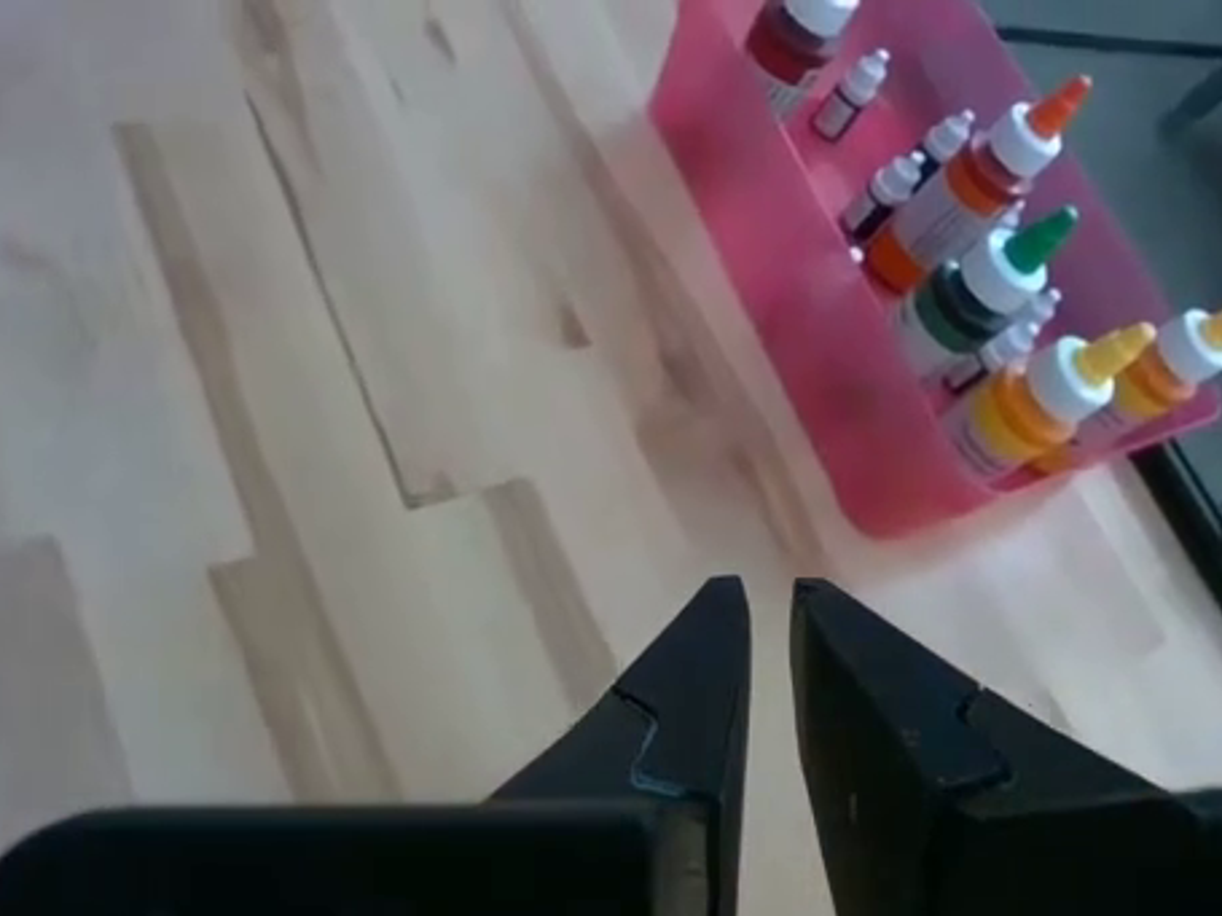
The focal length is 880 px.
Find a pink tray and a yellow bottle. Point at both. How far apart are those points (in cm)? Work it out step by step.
Pink tray: pixel (774, 181), depth ≈ 33.7 cm
Yellow bottle: pixel (1019, 415), depth ≈ 30.6 cm
Gap in the image plane ≈ 12.4 cm
Depth gap = 33.7 - 30.6 = 3.1 cm
Total distance = sqrt(gap in the image plane^2 + depth gap^2) = sqrt(12.4^2 + 3.1^2) = 12.8 cm
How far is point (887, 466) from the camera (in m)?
0.32
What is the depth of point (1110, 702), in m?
0.38
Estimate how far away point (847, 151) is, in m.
0.46
